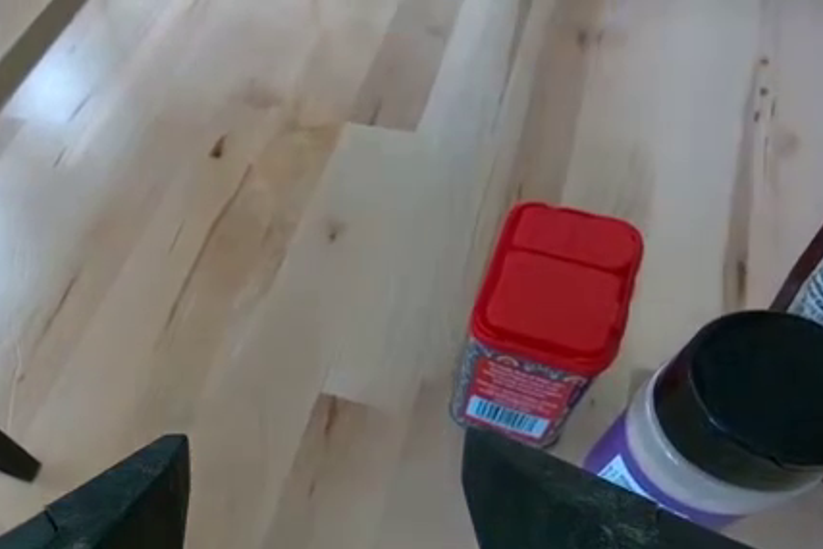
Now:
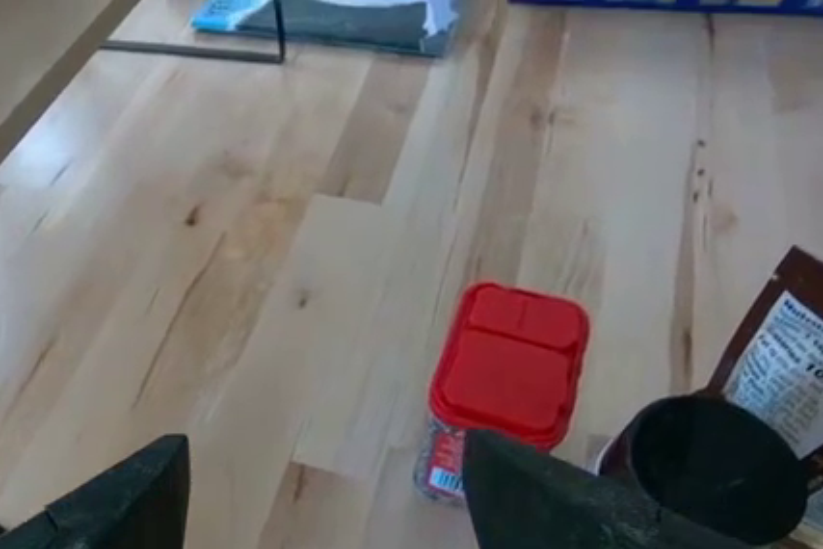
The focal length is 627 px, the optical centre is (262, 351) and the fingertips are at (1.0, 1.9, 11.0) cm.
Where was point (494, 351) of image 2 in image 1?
[541, 272]
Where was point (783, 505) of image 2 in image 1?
out of view
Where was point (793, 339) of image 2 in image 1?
out of view
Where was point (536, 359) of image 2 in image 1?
[586, 280]
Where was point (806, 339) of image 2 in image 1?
out of view
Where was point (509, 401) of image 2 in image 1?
[556, 323]
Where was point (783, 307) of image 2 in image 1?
out of view
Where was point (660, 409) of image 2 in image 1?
[722, 326]
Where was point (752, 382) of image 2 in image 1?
[820, 304]
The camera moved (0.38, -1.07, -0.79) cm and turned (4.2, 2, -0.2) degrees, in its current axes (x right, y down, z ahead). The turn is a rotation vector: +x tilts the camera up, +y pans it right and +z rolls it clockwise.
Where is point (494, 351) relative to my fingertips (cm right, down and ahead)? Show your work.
In image 1: (541, 272)
Lens distortion: small
Corrected for the turn = (541, 272) rotated by (-4.2, -2, 0.2) degrees = (514, 320)
Shift in y = 320 - 351 = -31 px
Pixels from centre = 320 - 351 = -31 px
Depth = (focal length * move down - pixels from centre * move ahead) / shift = (627 * (-1.07) - (-31) * (-0.79)) / (-31) = (-670.89 - 24.49) / (-31) = -695.38 / (-31) = 22.4 cm
Right of the camera = (x - centre x) * depth / focal length = (494 - 262) * 22.4 / 627 = 8.3 cm
Down from the camera = (y - centre y) * depth / focal length = (351 - 351) * 22.4 / 627 = 0.0 cm
From the fingertips = (right, down, depth) - fingertips = (8.3, 0.0, 22.4) - (1.0, 1.9, 11.0) = (7.3, -1.9, 11.4) cm
Between the fingers? no
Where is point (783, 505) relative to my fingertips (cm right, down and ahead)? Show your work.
In image 1: out of view, so can't triangulate
Estimated depth ~ 15.9 cm
Right of the camera ~ 13.4 cm
Down from the camera ~ 4.0 cm
From the fingertips = (right, down, depth) - fingertips = (13.4, 4.0, 15.9) - (1.0, 1.9, 11.0) = (12.4, 2.1, 4.9) cm
Between the fingers? no
